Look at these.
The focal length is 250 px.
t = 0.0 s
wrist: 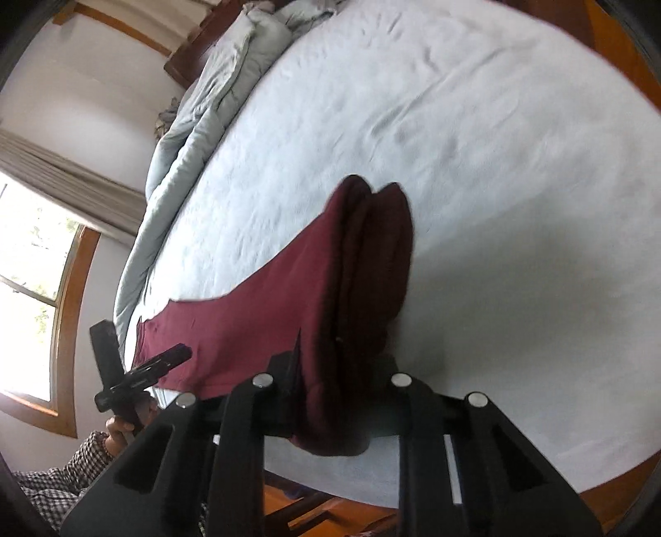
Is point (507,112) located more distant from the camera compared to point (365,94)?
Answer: No.
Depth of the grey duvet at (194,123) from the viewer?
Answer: 92.7 centimetres.
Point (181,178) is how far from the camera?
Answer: 89.2 centimetres.
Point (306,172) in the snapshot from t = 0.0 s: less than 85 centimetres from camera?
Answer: Yes.
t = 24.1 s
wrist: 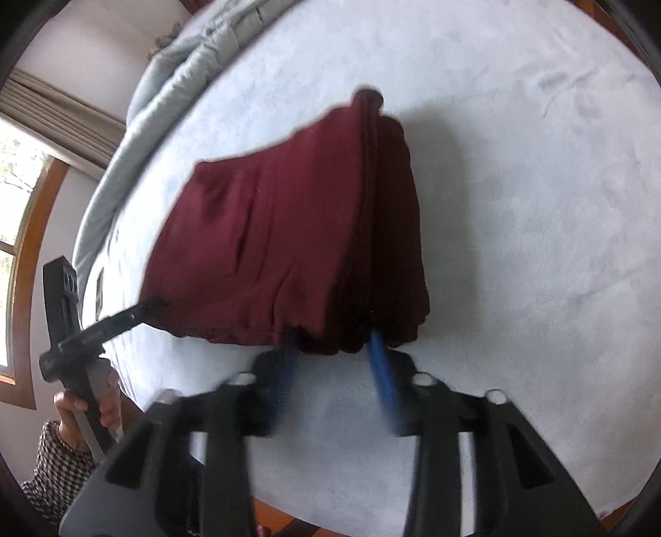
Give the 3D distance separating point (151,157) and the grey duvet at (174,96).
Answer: 22.2 centimetres.
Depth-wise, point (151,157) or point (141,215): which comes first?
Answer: Point (141,215).
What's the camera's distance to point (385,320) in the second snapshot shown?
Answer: 12.8 centimetres.
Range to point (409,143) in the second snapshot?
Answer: 19.4 centimetres.
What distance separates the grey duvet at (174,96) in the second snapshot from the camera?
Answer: 55.8 centimetres.
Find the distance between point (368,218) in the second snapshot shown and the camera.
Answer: 12.9 centimetres.
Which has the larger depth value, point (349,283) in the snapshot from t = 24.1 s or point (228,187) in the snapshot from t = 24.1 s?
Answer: Point (228,187) in the snapshot from t = 24.1 s.
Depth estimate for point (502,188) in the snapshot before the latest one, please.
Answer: 19.8 centimetres.
